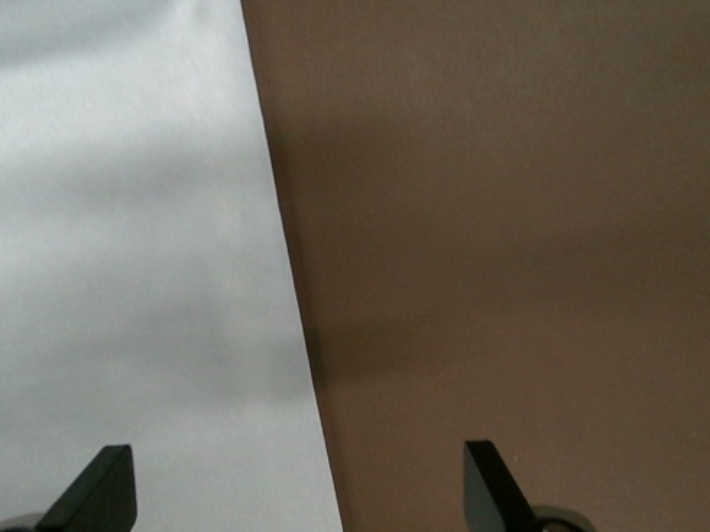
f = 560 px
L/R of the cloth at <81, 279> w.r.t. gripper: Left
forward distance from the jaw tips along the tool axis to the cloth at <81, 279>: 0.118 m
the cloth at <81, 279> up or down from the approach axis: Up
